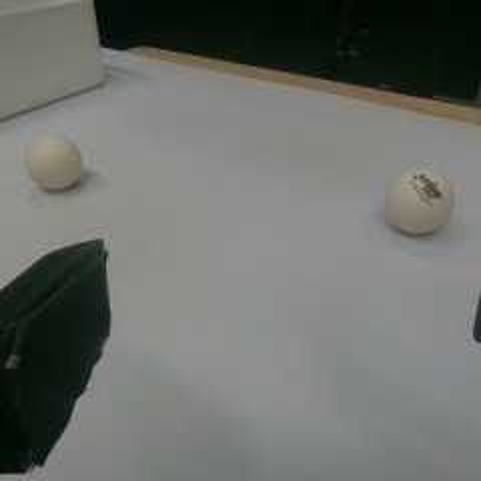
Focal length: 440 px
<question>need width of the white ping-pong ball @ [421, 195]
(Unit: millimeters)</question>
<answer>38 millimeters.</answer>
